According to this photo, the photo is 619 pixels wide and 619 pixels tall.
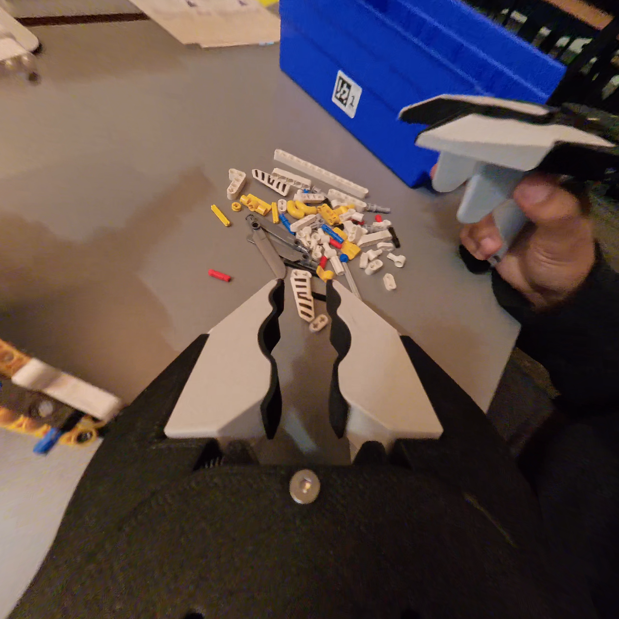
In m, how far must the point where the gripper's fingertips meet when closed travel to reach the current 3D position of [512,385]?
0.259

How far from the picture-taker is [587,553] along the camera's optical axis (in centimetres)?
16.4

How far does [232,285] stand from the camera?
191 mm

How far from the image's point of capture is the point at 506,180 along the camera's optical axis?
160mm

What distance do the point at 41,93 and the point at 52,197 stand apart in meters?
0.134

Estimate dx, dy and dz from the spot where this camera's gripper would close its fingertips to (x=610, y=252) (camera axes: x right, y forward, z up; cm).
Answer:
(204.1, 161.1, 37.4)

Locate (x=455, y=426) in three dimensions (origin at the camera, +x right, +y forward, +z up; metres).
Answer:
(0.036, 0.065, -0.029)

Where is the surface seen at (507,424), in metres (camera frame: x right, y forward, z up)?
(0.189, 0.248, -0.109)

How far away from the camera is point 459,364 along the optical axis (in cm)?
20.3

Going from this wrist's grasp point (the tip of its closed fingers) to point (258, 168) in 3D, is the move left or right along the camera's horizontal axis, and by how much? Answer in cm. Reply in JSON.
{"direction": "left", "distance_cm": 5.0}

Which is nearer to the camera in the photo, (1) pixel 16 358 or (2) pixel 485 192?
(1) pixel 16 358

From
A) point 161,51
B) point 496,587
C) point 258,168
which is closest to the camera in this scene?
point 496,587

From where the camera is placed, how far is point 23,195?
0.186 metres

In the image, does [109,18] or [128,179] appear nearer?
[128,179]

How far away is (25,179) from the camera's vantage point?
0.192 metres

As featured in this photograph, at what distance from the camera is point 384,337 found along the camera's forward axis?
0.094 metres

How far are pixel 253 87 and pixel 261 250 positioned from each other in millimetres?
261

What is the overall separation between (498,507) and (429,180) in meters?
0.347

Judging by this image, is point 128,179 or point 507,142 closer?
point 507,142

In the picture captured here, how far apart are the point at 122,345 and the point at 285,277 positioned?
115 mm

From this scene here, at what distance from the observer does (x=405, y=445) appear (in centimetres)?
6.2

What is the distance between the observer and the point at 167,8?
363 mm

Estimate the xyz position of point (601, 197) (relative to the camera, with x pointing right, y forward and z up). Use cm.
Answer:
(222.1, 197.6, 85.5)

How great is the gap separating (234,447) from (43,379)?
0.082 metres

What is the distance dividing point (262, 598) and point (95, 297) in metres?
0.187

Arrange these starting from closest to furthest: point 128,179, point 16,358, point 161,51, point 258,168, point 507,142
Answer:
point 16,358 → point 507,142 → point 128,179 → point 258,168 → point 161,51

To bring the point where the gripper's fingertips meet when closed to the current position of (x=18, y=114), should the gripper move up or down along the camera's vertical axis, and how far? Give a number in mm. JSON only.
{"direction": "up", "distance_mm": 150}
